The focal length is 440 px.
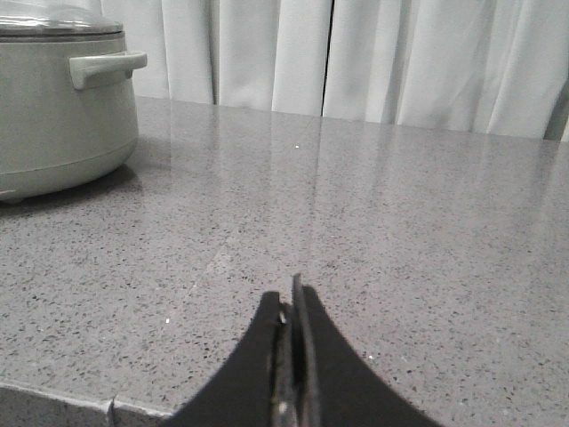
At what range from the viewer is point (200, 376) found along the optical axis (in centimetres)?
21.8

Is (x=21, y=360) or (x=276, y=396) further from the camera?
(x=21, y=360)

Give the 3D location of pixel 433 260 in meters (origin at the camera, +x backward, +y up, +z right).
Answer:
(-0.336, -0.044, 0.116)

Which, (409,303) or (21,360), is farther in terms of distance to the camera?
(409,303)

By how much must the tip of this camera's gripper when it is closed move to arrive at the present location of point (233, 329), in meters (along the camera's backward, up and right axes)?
(-0.133, -0.040, -0.031)

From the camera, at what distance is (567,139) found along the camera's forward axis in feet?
2.31

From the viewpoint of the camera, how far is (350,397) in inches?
2.66

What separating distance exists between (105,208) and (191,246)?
0.337ft

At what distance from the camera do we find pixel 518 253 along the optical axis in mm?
355

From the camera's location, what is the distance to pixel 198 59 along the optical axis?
77.1 cm

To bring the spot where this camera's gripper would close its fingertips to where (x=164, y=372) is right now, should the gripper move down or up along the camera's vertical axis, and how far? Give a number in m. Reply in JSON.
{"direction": "down", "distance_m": 0.052}

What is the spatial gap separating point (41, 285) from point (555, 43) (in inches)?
28.45

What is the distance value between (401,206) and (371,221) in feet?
0.17

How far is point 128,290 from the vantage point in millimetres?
278

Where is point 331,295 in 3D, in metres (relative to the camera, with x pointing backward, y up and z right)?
(-0.285, -0.060, 0.032)

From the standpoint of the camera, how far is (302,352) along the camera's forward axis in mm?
85

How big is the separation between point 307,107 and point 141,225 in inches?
18.91

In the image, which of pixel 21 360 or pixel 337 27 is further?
pixel 337 27

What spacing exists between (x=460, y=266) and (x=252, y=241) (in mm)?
159

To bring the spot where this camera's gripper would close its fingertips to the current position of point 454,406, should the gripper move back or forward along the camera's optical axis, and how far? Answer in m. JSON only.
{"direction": "forward", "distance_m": 0.094}

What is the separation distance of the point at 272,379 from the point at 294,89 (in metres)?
0.72

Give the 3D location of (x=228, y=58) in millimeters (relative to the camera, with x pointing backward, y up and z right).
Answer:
(-762, 251, -93)

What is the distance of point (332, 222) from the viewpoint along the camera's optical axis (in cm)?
38.4

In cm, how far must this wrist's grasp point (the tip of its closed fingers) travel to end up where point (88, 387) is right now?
14.2

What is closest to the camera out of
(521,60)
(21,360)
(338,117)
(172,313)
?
(21,360)

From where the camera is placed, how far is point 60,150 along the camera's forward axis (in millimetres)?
361

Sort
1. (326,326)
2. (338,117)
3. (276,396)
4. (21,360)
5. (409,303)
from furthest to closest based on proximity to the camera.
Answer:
1. (338,117)
2. (409,303)
3. (21,360)
4. (326,326)
5. (276,396)
